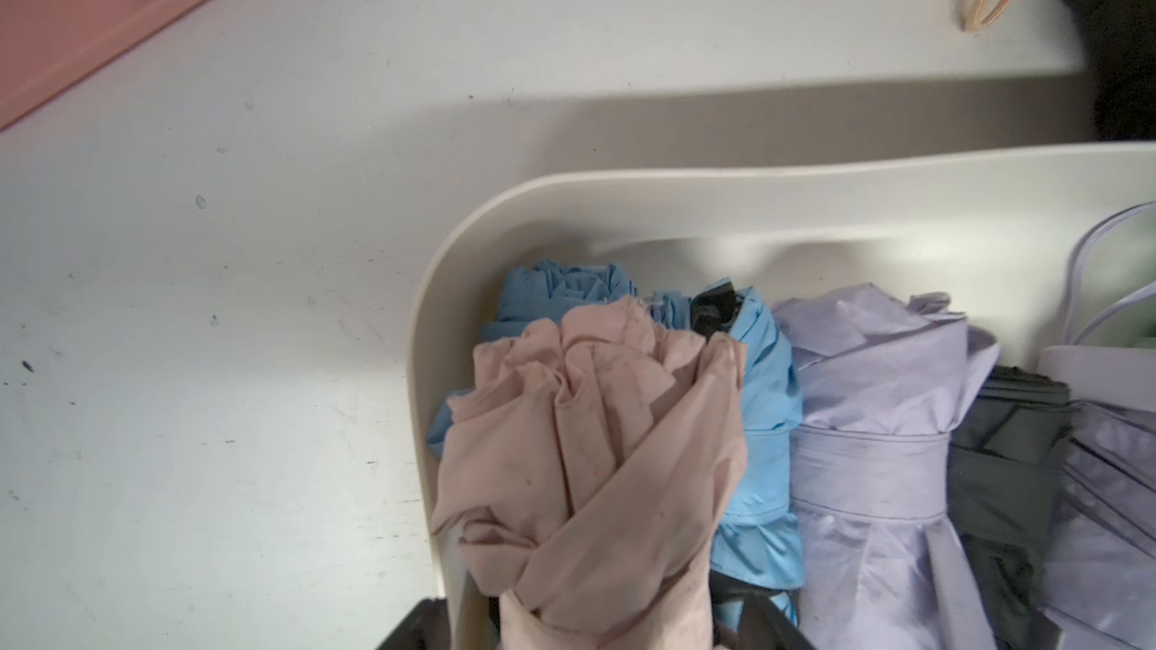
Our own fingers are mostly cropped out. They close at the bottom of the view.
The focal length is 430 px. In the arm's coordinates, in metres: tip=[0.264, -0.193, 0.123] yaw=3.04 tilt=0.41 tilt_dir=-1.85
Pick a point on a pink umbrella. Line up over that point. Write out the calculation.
Pink umbrella: at (587, 476)
Going straight down, the gripper lands at: (595, 610)
Offset right in the image ≈ -0.002 m
Offset up in the image ≈ 0.028 m
Image right, in the arm's axes = (cos(yaw), sin(yaw)) = (cos(3.04), sin(3.04)) = (-0.995, 0.101)
Image up, in the arm's axes = (-sin(yaw), cos(yaw)) = (-0.101, -0.995)
Move = offset right × image right + offset up × image up = -0.002 × (-0.995, 0.101) + 0.028 × (-0.101, -0.995) = (-0.001, -0.028) m
Goal = tip + move = (0.264, -0.193) + (-0.001, -0.028) = (0.263, -0.221) m
Distance to move = √((-0.001)² + (-0.028)²) = 0.028 m
Lined up already (within 0.02 m)? 0.028 ≥ 0.02, so no
